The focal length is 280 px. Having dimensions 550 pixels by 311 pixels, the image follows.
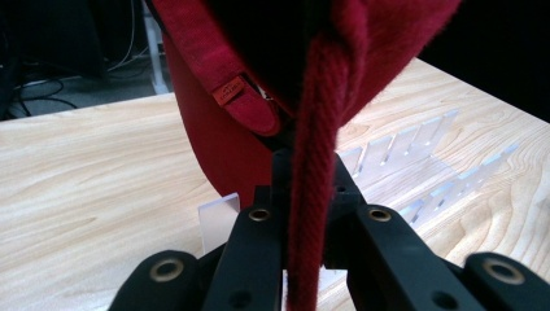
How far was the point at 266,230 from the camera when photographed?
0.231 ft

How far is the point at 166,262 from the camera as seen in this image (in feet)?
0.20

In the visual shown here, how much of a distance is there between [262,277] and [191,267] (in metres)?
0.02

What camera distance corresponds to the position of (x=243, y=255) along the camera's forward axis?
61 millimetres

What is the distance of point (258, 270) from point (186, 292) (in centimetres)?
1.4

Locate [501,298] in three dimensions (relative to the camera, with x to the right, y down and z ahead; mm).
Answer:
(41, 26, 51)

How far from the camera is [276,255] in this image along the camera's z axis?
62 mm

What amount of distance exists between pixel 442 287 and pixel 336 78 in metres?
0.04

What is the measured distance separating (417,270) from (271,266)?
2.9 cm

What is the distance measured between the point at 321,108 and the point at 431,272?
0.04 meters

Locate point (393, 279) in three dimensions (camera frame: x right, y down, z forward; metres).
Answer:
(0.023, 0.024, 0.055)

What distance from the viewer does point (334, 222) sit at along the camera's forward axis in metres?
0.08

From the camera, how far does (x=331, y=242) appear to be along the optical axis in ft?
0.27

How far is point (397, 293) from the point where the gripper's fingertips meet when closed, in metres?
0.07

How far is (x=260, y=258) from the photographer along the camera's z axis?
0.199 ft

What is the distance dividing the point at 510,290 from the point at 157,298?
0.07 meters

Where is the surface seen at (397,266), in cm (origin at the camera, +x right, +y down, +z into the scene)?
(2.5, 2.3, 5.7)

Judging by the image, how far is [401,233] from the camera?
2.68 inches

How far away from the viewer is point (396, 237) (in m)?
0.07

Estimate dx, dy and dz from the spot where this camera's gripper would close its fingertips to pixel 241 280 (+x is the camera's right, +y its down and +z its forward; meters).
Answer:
(-0.016, 0.017, -0.059)
